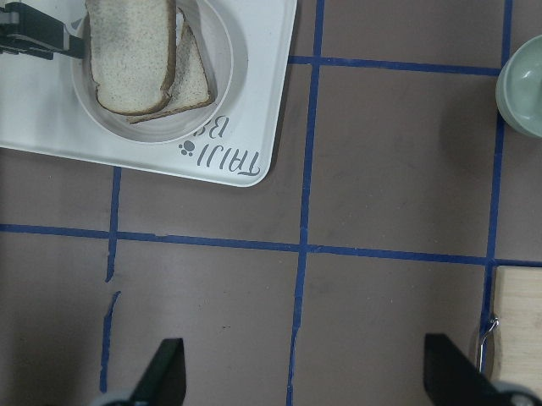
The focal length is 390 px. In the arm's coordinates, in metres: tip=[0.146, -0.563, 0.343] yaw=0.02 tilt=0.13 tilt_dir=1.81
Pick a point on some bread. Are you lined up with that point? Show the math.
Bread: pixel (131, 54)
Going straight down, the gripper lands at: (291, 258)
Offset right in the image ≈ -0.182 m
Offset up in the image ≈ 0.248 m
Image right, in the arm's axes = (cos(yaw), sin(yaw)) = (cos(0.02), sin(0.02)) = (1.000, 0.020)
Image up, in the arm's axes = (-sin(yaw), cos(yaw)) = (-0.020, 1.000)
Move = offset right · image right + offset up · image up = -0.182 · (1.000, 0.020) + 0.248 · (-0.020, 1.000) = (-0.187, 0.244) m
New position = tip + move = (0.146, -0.563) + (-0.187, 0.244) = (-0.041, -0.319) m
Distance to move = √((-0.187)² + 0.244²) = 0.307 m
Lined up (within 0.02 m)? 0.307 ≥ 0.02, so no
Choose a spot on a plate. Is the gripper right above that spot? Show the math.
Plate: pixel (224, 85)
Going straight down, the gripper lands at: (291, 258)
Offset right in the image ≈ -0.081 m
Offset up in the image ≈ 0.224 m
Image right, in the arm's axes = (cos(yaw), sin(yaw)) = (cos(0.02), sin(0.02)) = (1.000, 0.020)
Image up, in the arm's axes = (-sin(yaw), cos(yaw)) = (-0.020, 1.000)
Move = offset right · image right + offset up · image up = -0.081 · (1.000, 0.020) + 0.224 · (-0.020, 1.000) = (-0.085, 0.222) m
New position = tip + move = (0.146, -0.563) + (-0.085, 0.222) = (0.061, -0.341) m
Distance to move = √((-0.085)² + 0.222²) = 0.238 m
Lined up (within 0.02 m)? 0.238 ≥ 0.02, so no
